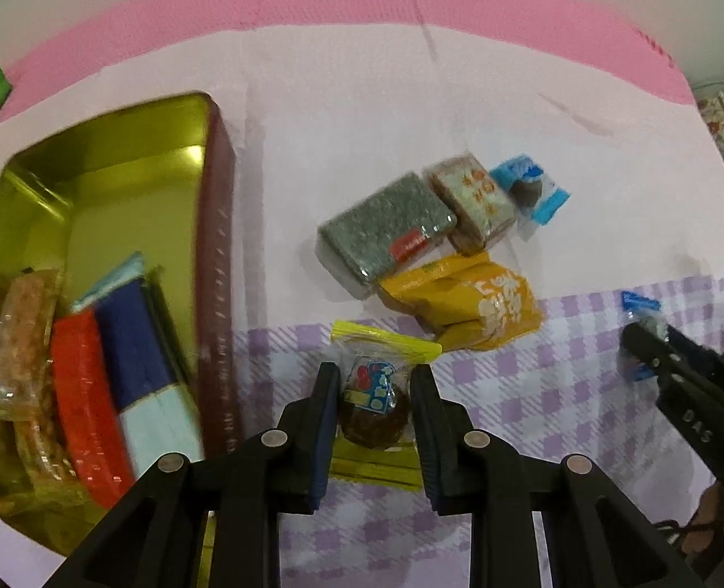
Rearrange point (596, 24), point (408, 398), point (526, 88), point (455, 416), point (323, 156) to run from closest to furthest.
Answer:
point (455, 416) → point (408, 398) → point (323, 156) → point (526, 88) → point (596, 24)

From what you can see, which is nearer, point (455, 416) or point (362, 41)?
point (455, 416)

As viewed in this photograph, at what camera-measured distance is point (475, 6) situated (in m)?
0.22

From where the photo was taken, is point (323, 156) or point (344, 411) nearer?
point (344, 411)

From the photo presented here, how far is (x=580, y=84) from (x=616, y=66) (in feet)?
0.33

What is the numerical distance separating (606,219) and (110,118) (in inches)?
12.09

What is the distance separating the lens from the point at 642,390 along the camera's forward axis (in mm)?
148

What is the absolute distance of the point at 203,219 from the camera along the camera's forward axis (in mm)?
121

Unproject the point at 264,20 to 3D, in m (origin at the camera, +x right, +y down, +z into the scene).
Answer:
(-0.081, -0.217, 0.203)

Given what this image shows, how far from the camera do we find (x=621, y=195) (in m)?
0.18

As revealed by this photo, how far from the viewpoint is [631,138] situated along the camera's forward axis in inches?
7.57

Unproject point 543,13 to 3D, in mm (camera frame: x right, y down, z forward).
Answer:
(190, -293, 232)

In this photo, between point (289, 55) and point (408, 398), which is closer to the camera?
point (408, 398)

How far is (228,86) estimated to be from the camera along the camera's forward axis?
184 mm

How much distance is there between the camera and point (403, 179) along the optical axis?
5.80 inches

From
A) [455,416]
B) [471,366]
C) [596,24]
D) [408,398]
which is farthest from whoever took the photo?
[596,24]

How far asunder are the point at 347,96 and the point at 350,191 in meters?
0.07

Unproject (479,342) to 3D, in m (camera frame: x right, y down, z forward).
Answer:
(0.051, 0.022, 0.142)

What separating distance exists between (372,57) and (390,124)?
66mm

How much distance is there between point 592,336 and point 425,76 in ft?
0.62

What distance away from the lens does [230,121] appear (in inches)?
6.98

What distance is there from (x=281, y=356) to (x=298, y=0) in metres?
0.29

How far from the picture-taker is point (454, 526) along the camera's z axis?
0.434ft
